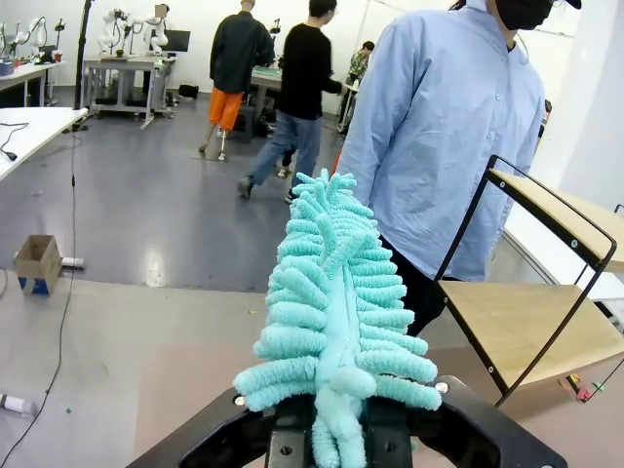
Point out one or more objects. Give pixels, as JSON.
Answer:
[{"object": "fluffy turquoise duster", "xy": [336, 301]}]

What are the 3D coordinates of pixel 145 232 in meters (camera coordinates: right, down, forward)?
(-1.096, -0.046, 2.152)

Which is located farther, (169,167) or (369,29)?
(369,29)

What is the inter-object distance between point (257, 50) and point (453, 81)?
2.888m

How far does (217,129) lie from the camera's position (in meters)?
3.942

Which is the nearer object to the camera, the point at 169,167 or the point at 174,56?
the point at 169,167

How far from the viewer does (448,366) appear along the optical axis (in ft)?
1.855

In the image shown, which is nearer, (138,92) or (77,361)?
(77,361)

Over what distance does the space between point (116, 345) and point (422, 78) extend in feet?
5.117

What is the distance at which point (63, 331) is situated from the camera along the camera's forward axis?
1.344 m

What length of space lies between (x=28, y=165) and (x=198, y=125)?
2219 millimetres

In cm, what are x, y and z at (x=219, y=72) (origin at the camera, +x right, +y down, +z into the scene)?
(-84.7, -152.8, 291.7)

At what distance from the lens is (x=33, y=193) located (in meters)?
2.190

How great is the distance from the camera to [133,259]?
1.901 metres

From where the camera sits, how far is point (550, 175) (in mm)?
1702

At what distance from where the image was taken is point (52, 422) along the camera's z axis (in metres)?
0.968

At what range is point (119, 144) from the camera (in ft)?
10.716

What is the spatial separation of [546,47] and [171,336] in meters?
4.489
